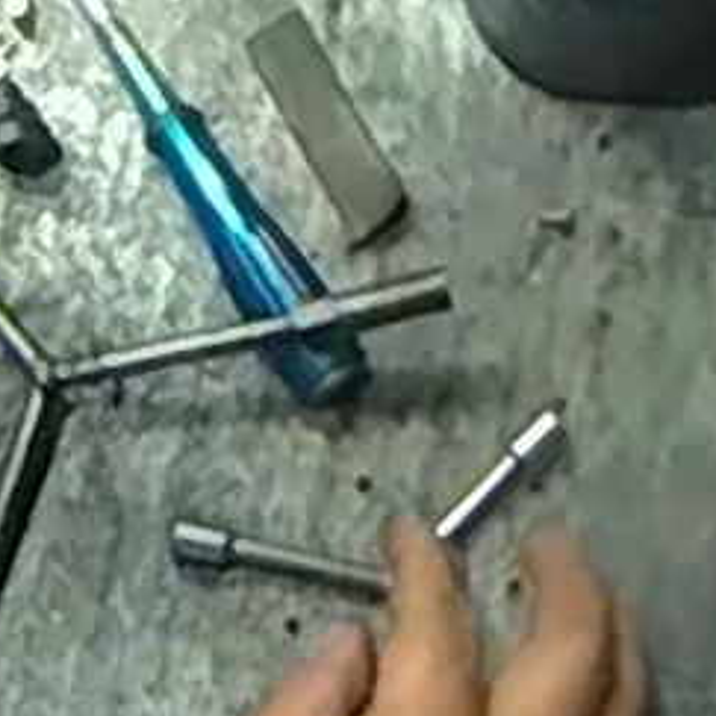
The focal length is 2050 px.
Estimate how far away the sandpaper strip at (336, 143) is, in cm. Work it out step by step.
Opposite edges: (271, 20), (385, 235)
True size ≈ 8.1 cm
Size in the image = √((385 - 271)² + (235 - 20)²) = 243 px
Distance from the camera = focal length · true size / size in the image = 2050 · 8.1 / 243 = 68.3 cm
